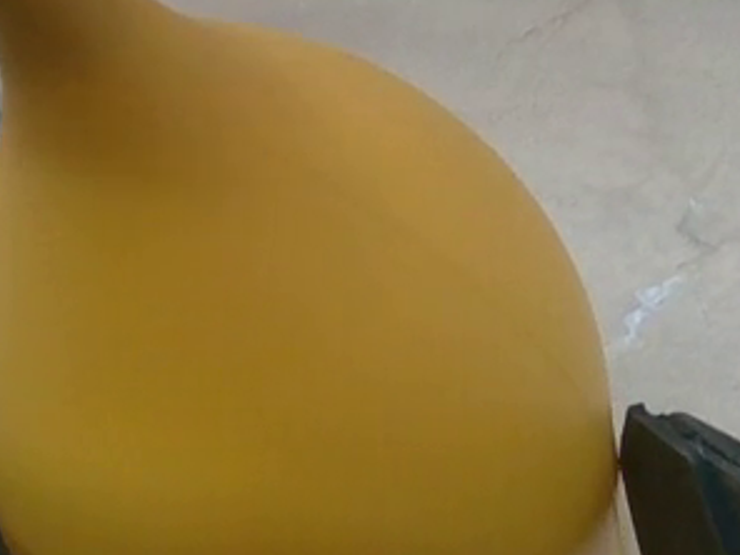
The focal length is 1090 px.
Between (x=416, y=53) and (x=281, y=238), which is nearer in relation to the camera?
(x=281, y=238)

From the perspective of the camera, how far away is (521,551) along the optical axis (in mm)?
115

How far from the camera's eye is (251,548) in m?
0.10

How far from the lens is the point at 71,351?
0.10m

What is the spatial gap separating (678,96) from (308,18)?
119 millimetres

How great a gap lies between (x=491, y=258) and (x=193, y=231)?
0.03 metres

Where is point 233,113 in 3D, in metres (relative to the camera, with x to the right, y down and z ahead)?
(-0.012, -0.014, 0.091)

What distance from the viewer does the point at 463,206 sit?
0.354 ft

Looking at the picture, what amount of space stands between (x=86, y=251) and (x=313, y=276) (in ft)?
0.06

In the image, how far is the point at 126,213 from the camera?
0.295 ft

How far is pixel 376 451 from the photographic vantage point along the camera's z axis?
101mm

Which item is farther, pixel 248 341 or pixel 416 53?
pixel 416 53

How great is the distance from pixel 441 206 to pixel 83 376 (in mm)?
37

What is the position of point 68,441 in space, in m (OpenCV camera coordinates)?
(-0.027, 0.015, 0.099)

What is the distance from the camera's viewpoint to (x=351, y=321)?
0.321 feet

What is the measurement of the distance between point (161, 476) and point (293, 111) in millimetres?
35

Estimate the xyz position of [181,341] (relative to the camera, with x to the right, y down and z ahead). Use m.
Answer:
(-0.016, 0.005, 0.094)

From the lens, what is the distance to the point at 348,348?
0.10 m

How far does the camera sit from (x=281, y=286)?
95 millimetres
